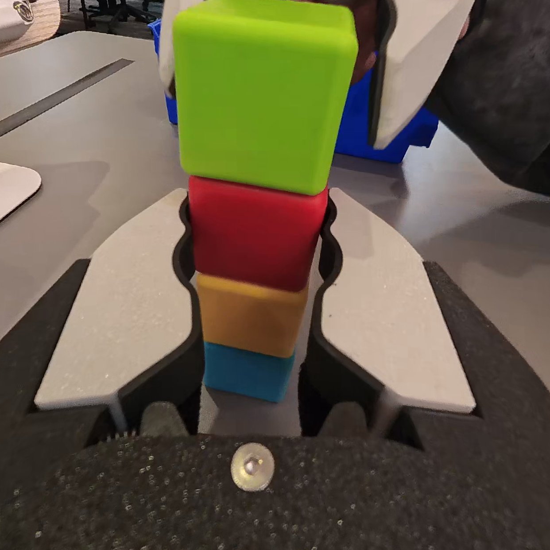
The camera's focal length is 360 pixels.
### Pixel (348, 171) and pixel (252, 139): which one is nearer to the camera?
pixel (252, 139)

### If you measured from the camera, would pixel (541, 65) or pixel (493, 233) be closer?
pixel (541, 65)

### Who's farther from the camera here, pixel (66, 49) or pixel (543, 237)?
pixel (66, 49)

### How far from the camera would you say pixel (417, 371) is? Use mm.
71

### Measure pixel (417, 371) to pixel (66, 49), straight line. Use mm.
706

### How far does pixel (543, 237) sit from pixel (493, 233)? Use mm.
46

